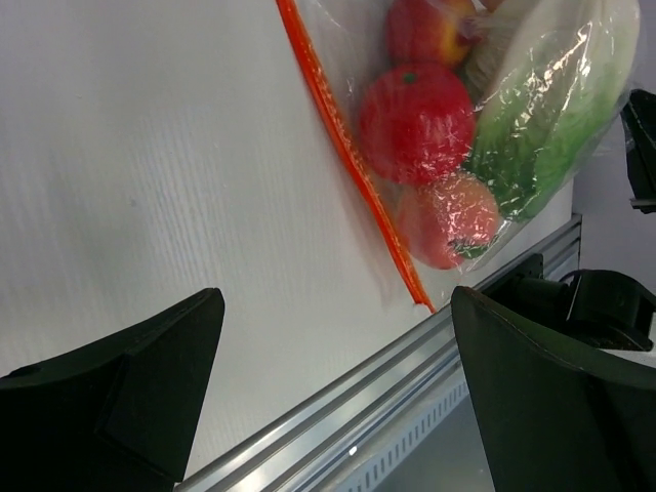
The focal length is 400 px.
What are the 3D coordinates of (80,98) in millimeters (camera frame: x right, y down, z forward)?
(-110, -64, 172)

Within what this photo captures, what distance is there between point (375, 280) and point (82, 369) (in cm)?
27.4

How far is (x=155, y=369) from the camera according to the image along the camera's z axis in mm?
94

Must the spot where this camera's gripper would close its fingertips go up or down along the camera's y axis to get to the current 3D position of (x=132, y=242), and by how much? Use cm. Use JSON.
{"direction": "up", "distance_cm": 2.1}

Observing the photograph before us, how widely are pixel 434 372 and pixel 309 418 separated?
6.93 inches

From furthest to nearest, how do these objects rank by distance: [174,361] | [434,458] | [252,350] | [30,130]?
[434,458], [252,350], [30,130], [174,361]

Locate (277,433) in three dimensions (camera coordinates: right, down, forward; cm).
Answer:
(-3.9, 13.0, 27.9)

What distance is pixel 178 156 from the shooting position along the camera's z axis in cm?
20.5

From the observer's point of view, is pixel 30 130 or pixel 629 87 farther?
pixel 629 87

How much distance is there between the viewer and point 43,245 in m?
0.170

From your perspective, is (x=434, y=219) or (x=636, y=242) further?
(x=636, y=242)

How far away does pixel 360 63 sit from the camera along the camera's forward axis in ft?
0.939

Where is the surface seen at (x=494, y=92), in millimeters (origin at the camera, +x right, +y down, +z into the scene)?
(103, -98, 254)

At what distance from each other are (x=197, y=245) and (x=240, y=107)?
81 mm

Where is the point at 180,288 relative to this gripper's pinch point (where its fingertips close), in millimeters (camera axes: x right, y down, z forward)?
(-83, 3, 66)

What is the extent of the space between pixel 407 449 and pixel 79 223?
1.205 ft

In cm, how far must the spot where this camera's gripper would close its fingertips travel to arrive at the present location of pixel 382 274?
19.4

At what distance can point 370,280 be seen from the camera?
1.075 ft

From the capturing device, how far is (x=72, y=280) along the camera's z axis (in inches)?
7.04

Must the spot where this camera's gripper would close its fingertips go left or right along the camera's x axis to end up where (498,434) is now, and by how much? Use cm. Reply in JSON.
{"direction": "right", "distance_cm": 4.2}

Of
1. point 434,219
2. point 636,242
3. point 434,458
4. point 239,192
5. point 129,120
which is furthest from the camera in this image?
point 636,242

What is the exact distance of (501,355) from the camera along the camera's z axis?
4.04 inches

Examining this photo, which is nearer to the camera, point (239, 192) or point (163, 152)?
point (163, 152)

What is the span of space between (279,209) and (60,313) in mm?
128

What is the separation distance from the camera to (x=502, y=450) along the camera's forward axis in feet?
0.329

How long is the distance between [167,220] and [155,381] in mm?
127

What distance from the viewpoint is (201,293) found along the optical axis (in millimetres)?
134
